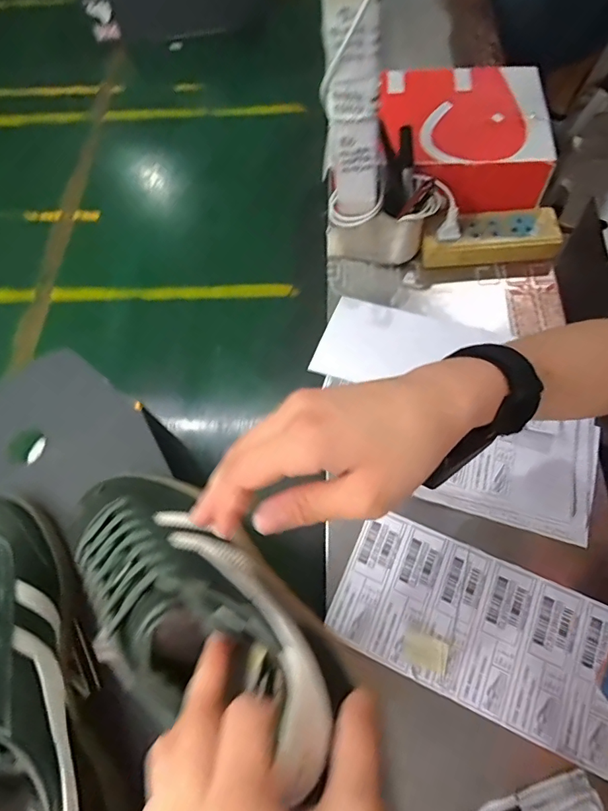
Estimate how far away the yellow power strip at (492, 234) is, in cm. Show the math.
Edges: (420, 249), (562, 235)
Actual span ≈ 17.1 cm
Span in the image = √((562 − 420)² + (249 − 235)²) = 143 px
Focal length ≈ 490 px
Depth = focal length × actual span / span in the image = 490 × 17.1 / 143 = 58.6 cm
